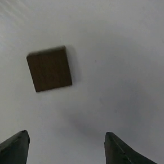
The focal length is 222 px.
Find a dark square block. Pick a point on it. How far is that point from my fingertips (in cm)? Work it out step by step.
Where the fingertips would meet: at (65, 136), depth ≈ 14.9 cm
Dark square block: at (49, 69), depth ≈ 16.7 cm
Forward = object depth - fingertip depth = 16.7 - 14.9 = 1.8 cm
Right of the fingertips ≈ -1.3 cm
Down from the fingertips ≈ -4.8 cm
Total distance = sqrt(forward^2 + right^2 + down^2) = sqrt(1.8^2 + (-1.3)^2 + (-4.8)^2) = 5.3 cm
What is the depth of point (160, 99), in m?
0.196
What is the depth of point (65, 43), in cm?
17.3
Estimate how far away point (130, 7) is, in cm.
16.3
